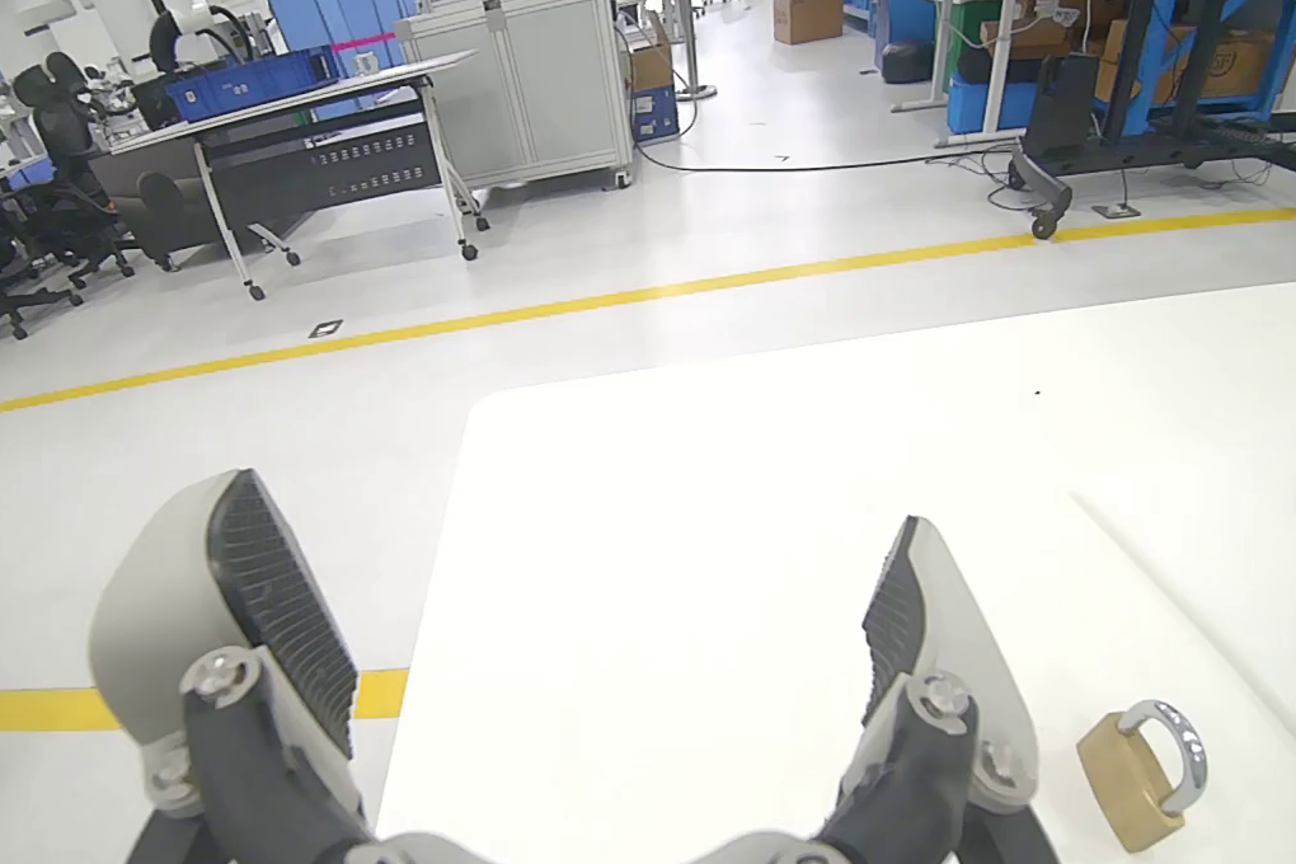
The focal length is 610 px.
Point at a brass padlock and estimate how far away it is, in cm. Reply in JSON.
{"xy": [1136, 799], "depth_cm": 21.7}
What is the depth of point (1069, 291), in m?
1.730
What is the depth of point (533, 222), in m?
2.872
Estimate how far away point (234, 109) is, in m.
2.351
